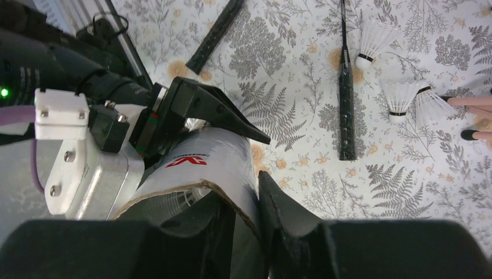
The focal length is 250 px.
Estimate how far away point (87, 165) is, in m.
0.118
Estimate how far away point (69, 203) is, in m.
0.122
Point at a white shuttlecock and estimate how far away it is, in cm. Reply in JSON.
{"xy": [433, 108], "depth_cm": 43.2}
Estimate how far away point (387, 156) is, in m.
0.470
